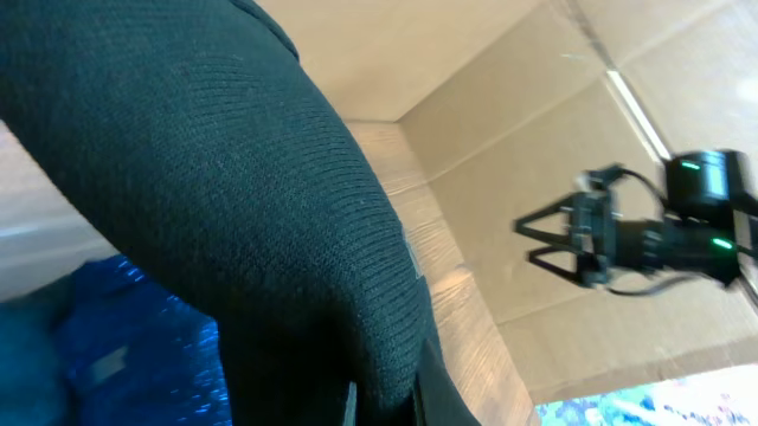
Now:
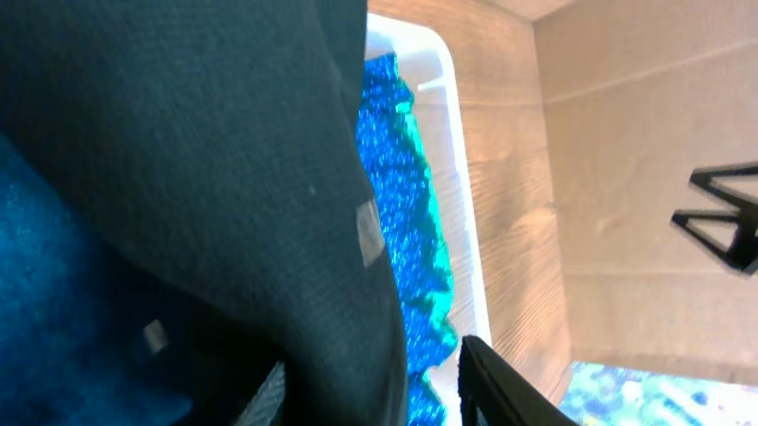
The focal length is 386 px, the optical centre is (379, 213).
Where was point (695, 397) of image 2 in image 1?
[643, 404]
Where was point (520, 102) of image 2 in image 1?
[404, 188]
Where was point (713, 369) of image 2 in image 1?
[644, 372]
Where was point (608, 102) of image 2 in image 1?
[476, 169]
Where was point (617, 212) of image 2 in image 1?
[517, 256]
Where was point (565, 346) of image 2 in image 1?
[522, 392]
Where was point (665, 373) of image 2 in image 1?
[611, 390]
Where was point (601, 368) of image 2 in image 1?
[560, 404]
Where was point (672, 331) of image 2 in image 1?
[600, 348]
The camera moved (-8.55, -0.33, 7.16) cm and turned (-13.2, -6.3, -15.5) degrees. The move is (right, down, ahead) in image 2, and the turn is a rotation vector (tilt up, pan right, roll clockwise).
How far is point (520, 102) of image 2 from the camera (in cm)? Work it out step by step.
Same point in image 1: (404, 188)
Lens distortion: small
Without the rotation = (404, 188) rotated by (13.2, 6.3, 15.5) degrees = (467, 110)
Disparity in x = 467 - 520 = -53 px
Pixels from centre = 467 - 379 = 88 px
Depth = (focal length * move right - pixels from centre * move ahead) / disparity = (386 * (-8.55) - 88 * 7.16) / (-53) = (-3300.3 - 630.08) / (-53) = -3930.38 / (-53) = 74.2 cm
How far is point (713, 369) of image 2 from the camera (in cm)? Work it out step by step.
Same point in image 1: (644, 372)
Lens distortion: small
Without the rotation = (644, 372) rotated by (13.2, 6.3, 15.5) degrees = (642, 352)
Disparity in x = 642 - 713 = -71 px
Pixels from centre = 642 - 379 = 263 px
Depth = (focal length * move right - pixels from centre * move ahead) / disparity = (386 * (-8.55) - 263 * 7.16) / (-71) = (-3300.3 - 1883.08) / (-71) = -5183.38 / (-71) = 73.0 cm
